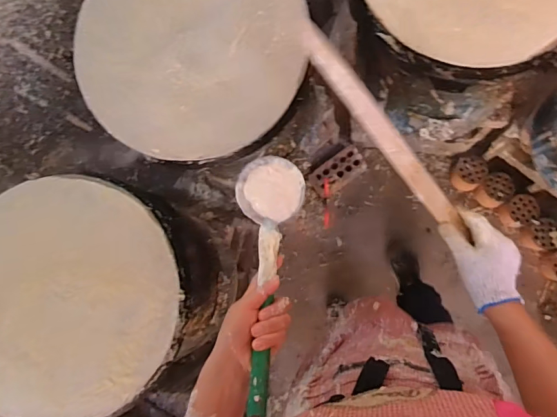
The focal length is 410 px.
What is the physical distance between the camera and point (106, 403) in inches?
23.05

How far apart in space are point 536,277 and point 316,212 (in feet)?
2.422

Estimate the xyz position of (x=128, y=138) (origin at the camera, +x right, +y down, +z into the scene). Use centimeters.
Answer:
(-23.1, -11.0, 66.1)

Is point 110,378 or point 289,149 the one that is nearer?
point 110,378

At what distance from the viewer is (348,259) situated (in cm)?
138.0

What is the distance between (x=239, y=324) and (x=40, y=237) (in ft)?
1.291

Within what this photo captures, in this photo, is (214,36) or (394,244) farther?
(394,244)

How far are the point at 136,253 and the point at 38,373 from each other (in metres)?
0.215

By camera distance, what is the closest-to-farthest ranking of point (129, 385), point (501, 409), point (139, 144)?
point (501, 409) → point (129, 385) → point (139, 144)

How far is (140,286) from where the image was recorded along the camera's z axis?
2.027ft

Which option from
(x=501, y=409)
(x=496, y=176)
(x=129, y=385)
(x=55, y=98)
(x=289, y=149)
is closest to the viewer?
(x=501, y=409)

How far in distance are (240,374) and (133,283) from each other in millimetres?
265

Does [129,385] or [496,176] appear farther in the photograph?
[496,176]

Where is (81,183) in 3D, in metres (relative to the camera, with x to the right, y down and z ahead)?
(-0.297, -0.039, 0.652)

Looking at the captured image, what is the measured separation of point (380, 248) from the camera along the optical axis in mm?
1340

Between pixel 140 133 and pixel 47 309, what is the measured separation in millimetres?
291

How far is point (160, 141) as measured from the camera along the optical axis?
64.2 centimetres

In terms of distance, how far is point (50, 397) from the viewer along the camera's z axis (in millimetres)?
607

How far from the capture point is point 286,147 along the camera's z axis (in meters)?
0.819

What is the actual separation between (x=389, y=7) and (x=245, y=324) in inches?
19.88

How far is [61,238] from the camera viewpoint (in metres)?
0.645

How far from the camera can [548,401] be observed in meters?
0.408

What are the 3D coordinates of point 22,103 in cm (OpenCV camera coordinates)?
(-56.1, -23.2, 95.9)
